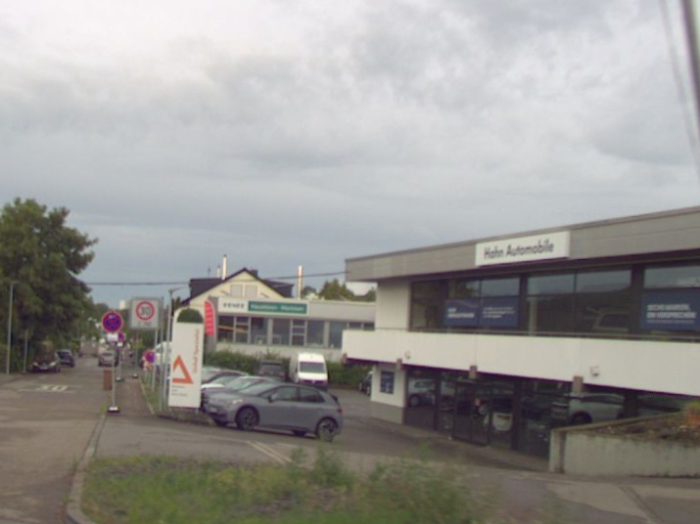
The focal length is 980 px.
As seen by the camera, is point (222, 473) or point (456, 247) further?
point (456, 247)

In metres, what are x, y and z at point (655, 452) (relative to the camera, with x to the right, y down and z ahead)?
(6.08, 3.79, 21.00)

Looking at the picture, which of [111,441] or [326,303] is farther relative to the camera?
[326,303]

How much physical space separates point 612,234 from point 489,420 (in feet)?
72.2

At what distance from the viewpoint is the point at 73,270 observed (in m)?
69.7

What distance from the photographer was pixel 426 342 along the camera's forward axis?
38765 mm

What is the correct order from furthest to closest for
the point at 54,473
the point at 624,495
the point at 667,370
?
the point at 667,370
the point at 624,495
the point at 54,473

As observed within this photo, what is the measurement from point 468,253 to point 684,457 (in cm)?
1628

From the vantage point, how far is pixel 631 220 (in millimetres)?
28070

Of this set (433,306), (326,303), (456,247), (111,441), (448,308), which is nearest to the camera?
(111,441)

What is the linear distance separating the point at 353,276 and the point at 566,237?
16.6 meters

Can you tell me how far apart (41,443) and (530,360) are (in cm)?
1919

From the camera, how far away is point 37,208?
67992 mm

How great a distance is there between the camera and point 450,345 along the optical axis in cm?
3695

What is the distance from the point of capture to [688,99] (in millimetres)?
7198

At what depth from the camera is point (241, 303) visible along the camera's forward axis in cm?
7711

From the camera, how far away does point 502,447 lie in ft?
119

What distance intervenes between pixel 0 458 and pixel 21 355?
197ft

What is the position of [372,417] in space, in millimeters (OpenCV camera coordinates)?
(967, 7196, 46812)

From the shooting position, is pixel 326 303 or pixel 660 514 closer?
pixel 660 514

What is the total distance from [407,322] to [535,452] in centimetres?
1072

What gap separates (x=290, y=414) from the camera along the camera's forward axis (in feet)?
95.1

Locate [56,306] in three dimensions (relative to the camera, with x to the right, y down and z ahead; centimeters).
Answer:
(-2087, 298, 6722)
